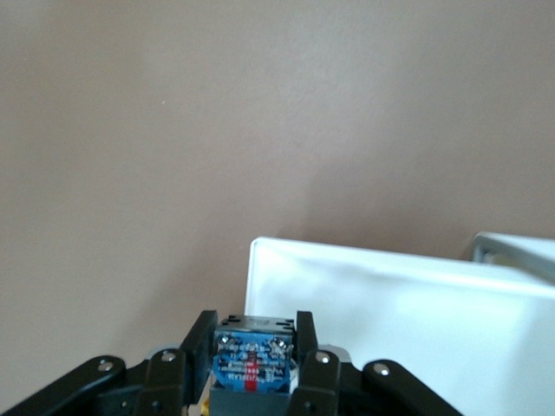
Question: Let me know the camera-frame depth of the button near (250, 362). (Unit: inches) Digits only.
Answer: 5.4

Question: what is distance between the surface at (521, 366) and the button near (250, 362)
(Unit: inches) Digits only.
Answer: 11.2

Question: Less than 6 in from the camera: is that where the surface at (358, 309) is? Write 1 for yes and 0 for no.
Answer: 0

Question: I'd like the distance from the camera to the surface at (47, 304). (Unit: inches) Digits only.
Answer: 14.9

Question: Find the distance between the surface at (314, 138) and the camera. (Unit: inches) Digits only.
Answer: 12.9

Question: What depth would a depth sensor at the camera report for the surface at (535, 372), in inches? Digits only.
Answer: 11.6

